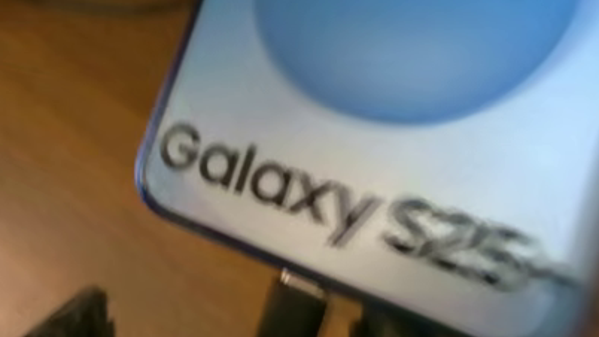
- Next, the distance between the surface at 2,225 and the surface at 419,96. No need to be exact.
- 17 inches
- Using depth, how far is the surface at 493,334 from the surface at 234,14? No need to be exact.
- 3 inches
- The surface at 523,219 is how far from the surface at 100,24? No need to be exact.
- 20 inches
